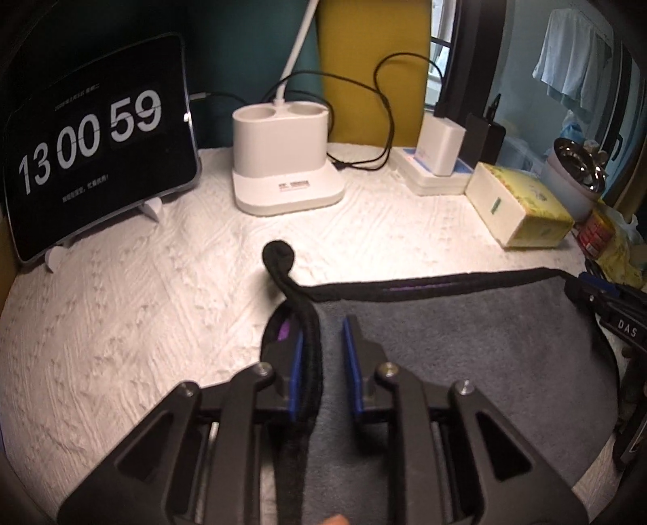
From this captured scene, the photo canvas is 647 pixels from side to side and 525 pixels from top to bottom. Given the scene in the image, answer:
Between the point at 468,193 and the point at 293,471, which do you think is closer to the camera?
the point at 293,471

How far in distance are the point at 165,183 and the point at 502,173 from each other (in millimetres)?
343

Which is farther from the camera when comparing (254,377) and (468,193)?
(468,193)

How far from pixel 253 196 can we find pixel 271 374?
0.531ft

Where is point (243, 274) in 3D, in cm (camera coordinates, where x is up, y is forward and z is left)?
(-0.9, 16.0, 5.2)

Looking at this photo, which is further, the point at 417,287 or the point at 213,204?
the point at 213,204

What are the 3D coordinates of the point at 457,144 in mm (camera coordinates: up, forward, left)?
(119, 204, -138)

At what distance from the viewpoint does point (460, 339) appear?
13.0cm

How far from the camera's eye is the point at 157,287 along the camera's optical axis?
14.5 cm

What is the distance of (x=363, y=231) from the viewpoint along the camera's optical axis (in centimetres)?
19.6

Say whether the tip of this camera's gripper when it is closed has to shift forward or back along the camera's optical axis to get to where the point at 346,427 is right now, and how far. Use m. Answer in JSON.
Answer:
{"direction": "back", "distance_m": 0.040}

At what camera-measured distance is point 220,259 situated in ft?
0.545

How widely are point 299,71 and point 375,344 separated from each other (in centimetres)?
22.3

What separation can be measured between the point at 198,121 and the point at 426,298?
287 mm

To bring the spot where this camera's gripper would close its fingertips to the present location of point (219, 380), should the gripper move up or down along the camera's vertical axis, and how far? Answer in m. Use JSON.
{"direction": "down", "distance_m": 0.029}

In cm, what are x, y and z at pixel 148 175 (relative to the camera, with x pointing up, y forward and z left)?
(8.0, 18.1, 16.3)

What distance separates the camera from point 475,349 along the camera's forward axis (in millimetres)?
125

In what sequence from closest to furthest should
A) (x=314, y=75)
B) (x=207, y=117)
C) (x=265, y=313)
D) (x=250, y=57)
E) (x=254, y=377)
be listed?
1. (x=254, y=377)
2. (x=265, y=313)
3. (x=250, y=57)
4. (x=314, y=75)
5. (x=207, y=117)

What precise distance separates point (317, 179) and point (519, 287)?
20.7 cm

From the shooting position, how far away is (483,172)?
0.697 ft

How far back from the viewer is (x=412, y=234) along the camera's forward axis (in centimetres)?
19.9

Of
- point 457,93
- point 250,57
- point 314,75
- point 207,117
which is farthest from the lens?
point 457,93

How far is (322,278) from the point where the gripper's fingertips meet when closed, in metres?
0.040

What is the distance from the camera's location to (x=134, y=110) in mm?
151

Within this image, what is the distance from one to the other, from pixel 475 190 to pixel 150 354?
0.325 meters

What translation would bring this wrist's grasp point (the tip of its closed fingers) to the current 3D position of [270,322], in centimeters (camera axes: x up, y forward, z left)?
(-0.1, 0.6, 2.9)

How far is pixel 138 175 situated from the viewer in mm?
175
